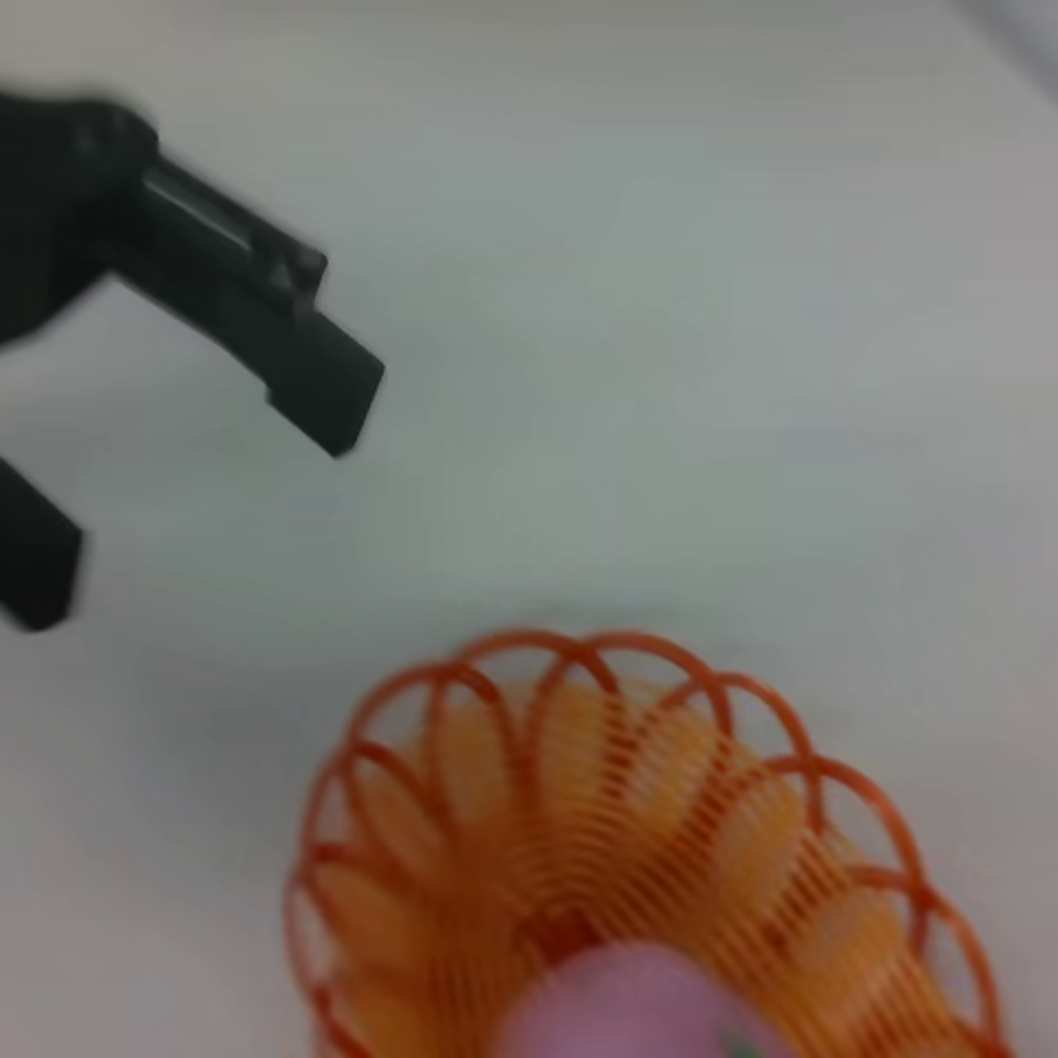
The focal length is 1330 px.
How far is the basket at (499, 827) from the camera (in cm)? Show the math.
True size ≈ 14.2 cm
Edges: (300, 844), (913, 844)
Size in pixels = 913 − 300 = 613 px
Depth = focal length × true size ÷ size in pixels = 1330 × 14.2 ÷ 613 = 30.8 cm
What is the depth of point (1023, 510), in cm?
38.2
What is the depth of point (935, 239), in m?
0.46
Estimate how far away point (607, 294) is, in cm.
45.0
